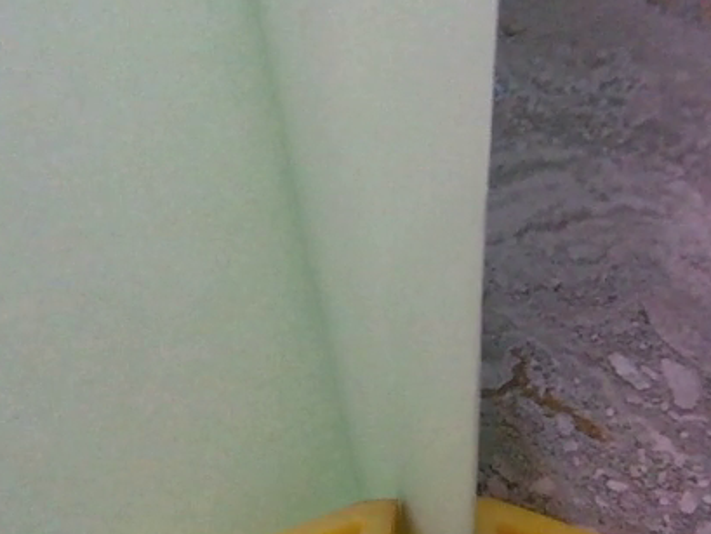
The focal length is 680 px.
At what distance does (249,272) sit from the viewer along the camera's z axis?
0.103m

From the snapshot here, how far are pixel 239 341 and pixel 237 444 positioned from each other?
0.017 meters

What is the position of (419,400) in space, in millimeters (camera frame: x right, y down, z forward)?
(8, 16, 79)

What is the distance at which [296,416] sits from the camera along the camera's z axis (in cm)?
10.5

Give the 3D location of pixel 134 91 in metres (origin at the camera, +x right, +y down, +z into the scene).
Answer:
(-0.032, -0.026, 0.104)

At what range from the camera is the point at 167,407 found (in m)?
0.110

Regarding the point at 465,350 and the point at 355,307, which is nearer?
the point at 465,350

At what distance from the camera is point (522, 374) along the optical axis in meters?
0.084

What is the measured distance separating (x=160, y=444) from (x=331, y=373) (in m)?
0.032

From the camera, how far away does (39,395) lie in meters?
0.115

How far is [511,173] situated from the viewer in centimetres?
8.1

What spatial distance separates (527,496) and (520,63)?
5.4 centimetres

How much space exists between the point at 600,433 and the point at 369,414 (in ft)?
0.105

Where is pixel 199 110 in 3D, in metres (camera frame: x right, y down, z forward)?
(-0.023, -0.023, 0.102)

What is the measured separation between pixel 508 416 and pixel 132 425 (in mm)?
61

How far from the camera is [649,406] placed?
73 millimetres

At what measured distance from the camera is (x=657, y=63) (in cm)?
6.8

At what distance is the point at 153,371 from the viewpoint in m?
0.110

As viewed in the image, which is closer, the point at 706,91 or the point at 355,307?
the point at 706,91

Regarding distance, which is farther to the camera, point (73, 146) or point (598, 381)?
point (73, 146)
